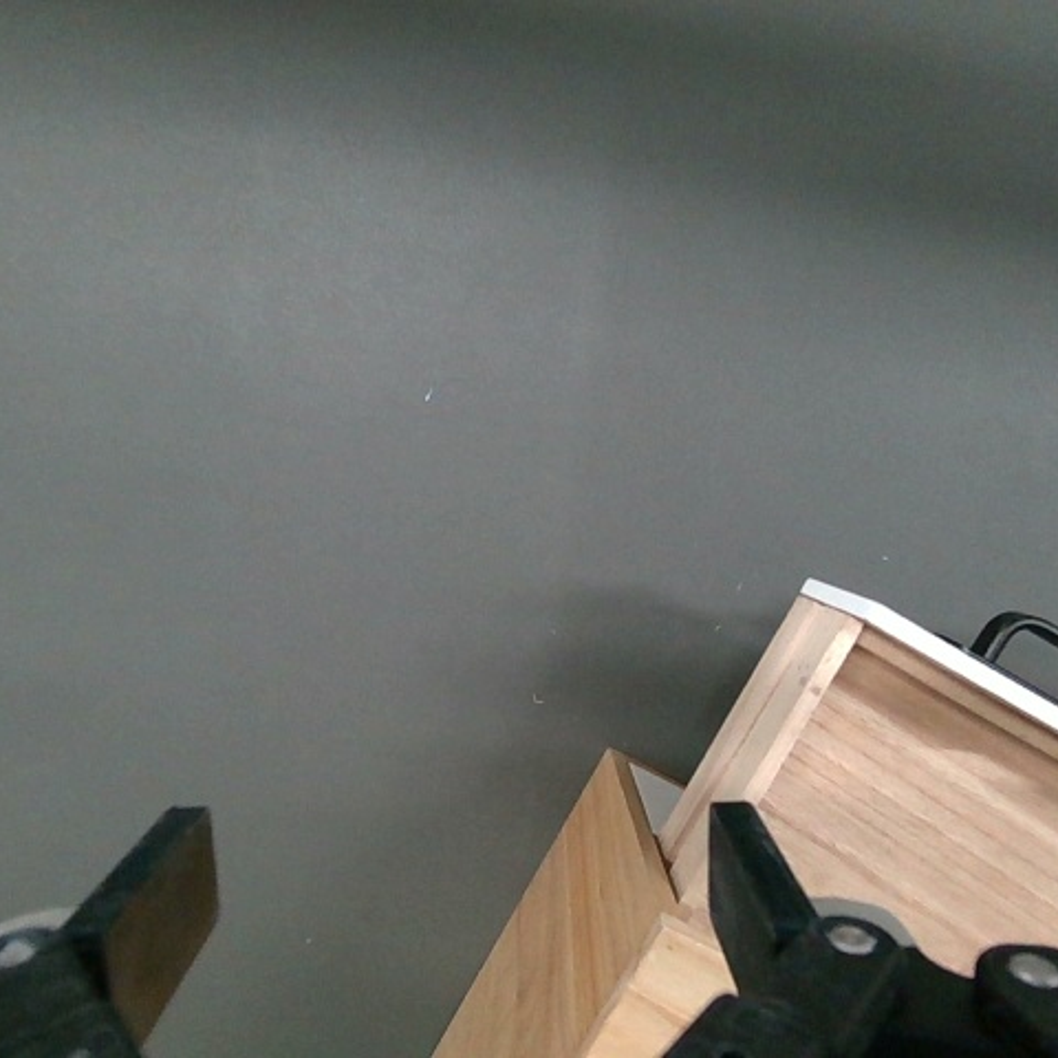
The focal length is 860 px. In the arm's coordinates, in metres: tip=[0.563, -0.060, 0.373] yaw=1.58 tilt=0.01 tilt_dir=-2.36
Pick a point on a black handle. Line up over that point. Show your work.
Black handle: at (1003, 627)
Where the gripper would land: (505, 587)
Offset right in the picture ≈ 0.232 m
Offset up in the picture ≈ -0.001 m
Picture right, in the arm's axes = (cos(yaw), sin(yaw)) = (cos(1.58), sin(1.58)) = (-0.009, 1.000)
Picture up, in the arm's axes = (-sin(yaw), cos(yaw)) = (-1.000, -0.009)
Move = offset right × picture right + offset up × picture up = 0.232 × (-0.009, 1.000) + (-0.001) × (-1.000, -0.009) = (-0.001, 0.232) m
Target = tip + move = (0.563, -0.060) + (-0.001, 0.232) = (0.562, 0.172) m
Length of the move = √((-0.001)² + 0.232²) = 0.232 m
Lined up before moving (within 0.02 m)? 0.232 ≥ 0.02, so no
